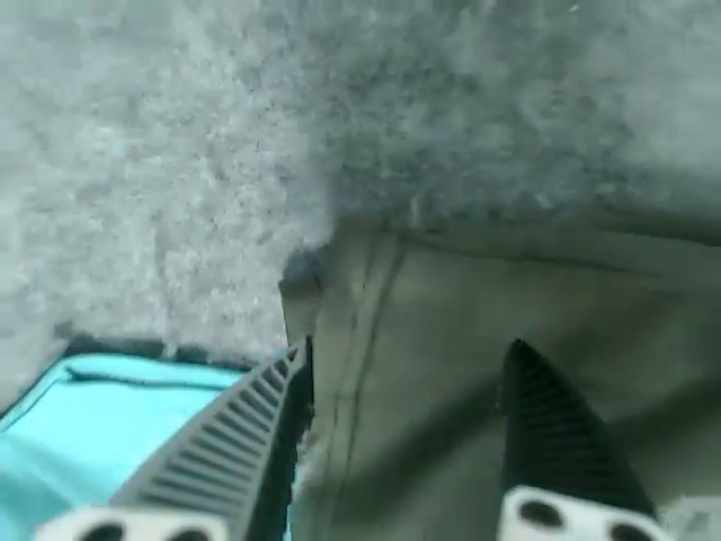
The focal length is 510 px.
Q: I want to know how far the surface at (527, 229) is from the turquoise shirt located at (123, 407). Use millimetres.
A: About 147 mm
Q: Please tell me the depth of the turquoise shirt located at (123, 407) as seen from the camera. Use millimetres.
A: About 173 mm
Q: Can you tell how far the surface at (350, 195) is from the camera in millimetres?
A: About 156 mm
Q: Give an estimate of the distance between the surface at (43, 406) and the surface at (85, 170). Use millimetres.
A: About 81 mm
Q: Of the surface at (376, 386) and the surface at (85, 170), which one is farther from the camera?
A: The surface at (376, 386)
Q: What is the distance between the camera and the surface at (527, 229) in millimetres?
A: About 164 mm
